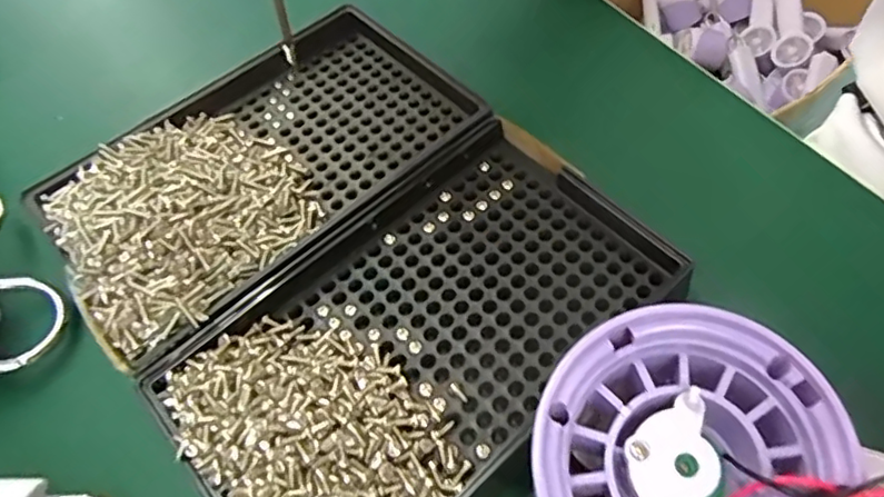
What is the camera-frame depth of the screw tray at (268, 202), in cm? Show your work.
Edge pixels: (74, 299), (418, 55)
Real size across the view: about 14.4 cm
Size in the image = sqrt((418 - 74)^2 + (299 - 55)^2) = 422 px
Focal length: about 650 px
Depth = focal length * real size / size in the image = 650 * 14.4 / 422 = 22.2 cm
